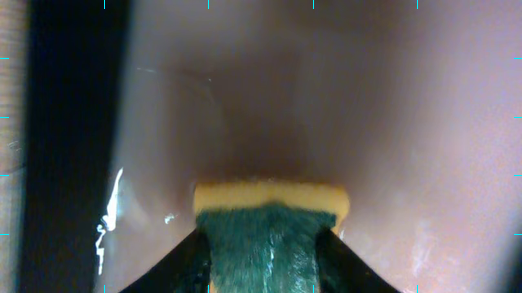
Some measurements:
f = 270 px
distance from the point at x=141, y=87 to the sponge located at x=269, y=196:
6.2 cm.
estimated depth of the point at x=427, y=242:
12.1 cm.
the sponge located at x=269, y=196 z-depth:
8.7 cm.
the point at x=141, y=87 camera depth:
9.8 cm.
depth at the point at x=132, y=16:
9.2 cm.
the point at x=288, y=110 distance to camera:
10.3 cm.
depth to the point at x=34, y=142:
10.1 cm.
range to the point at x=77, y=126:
10.0 cm.
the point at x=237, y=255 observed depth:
8.6 cm.
